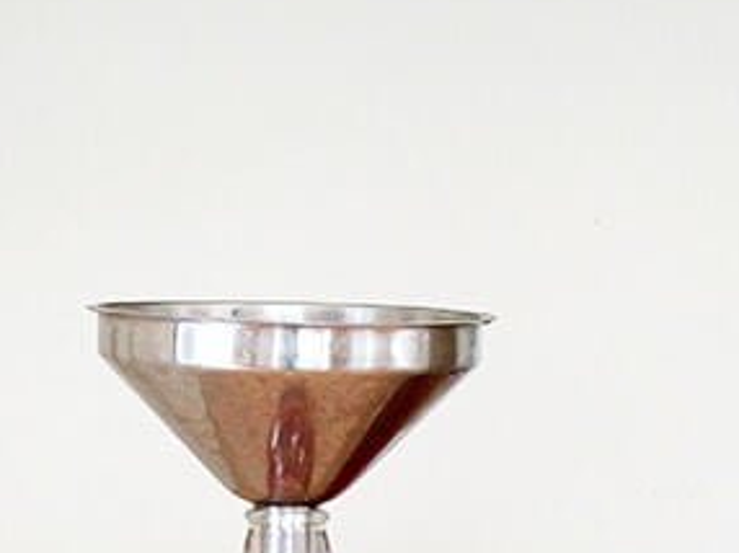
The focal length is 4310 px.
> How far away does the metal funnel sit from the point where this was shot?
1.34 m from the camera.
